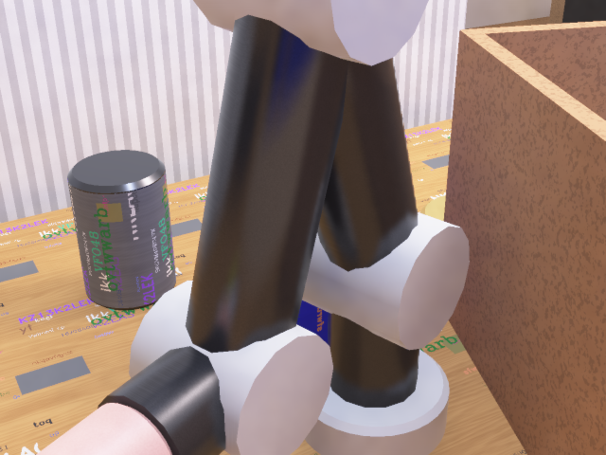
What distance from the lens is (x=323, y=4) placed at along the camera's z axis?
0.313m

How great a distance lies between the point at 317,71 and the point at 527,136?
0.559 feet

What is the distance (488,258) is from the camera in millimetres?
544

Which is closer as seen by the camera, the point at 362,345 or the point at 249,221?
the point at 249,221

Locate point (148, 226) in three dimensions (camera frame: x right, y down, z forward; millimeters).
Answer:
(-118, -1, 623)

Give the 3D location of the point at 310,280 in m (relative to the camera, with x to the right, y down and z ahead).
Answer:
(0.004, 0.030, 0.469)

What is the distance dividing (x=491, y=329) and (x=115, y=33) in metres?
0.471

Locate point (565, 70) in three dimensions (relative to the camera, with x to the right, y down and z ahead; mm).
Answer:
(183, -109, 570)

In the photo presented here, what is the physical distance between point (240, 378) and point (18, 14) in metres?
0.498

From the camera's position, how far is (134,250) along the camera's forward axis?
625 millimetres

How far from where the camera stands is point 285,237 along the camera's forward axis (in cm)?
38.0

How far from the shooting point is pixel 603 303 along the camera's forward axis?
401 millimetres

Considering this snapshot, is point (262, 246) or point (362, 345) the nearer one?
point (262, 246)

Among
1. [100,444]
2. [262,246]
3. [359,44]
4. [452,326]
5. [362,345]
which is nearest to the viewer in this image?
[359,44]

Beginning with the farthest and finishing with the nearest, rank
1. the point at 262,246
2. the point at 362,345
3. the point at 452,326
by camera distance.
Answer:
1. the point at 452,326
2. the point at 362,345
3. the point at 262,246

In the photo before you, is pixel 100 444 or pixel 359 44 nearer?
pixel 359 44

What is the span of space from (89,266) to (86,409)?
128 mm

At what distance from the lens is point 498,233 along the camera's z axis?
52.2cm

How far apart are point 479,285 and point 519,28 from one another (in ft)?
0.579

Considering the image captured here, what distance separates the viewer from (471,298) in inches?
22.94

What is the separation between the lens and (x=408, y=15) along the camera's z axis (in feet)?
1.160

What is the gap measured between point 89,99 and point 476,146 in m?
0.428

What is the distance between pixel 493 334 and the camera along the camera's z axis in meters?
0.547
